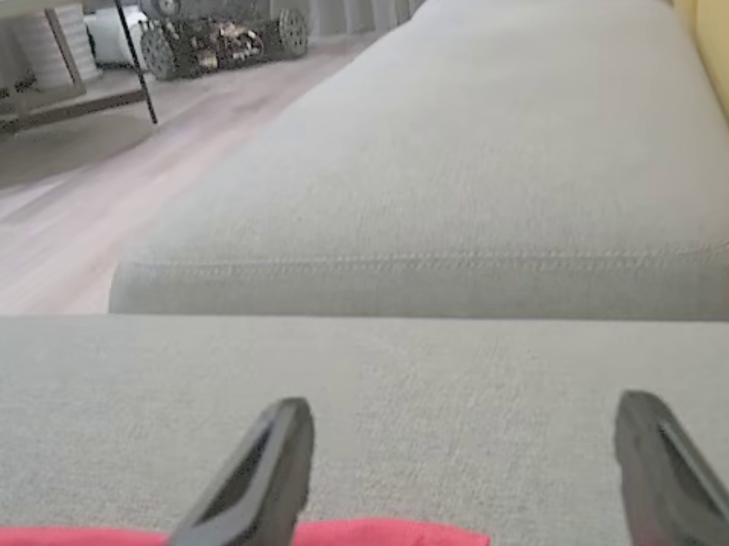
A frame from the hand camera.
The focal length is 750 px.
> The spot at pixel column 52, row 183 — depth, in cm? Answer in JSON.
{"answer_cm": 219.7}
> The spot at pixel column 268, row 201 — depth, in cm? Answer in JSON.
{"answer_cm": 67.1}
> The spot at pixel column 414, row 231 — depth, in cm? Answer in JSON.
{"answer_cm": 58.7}
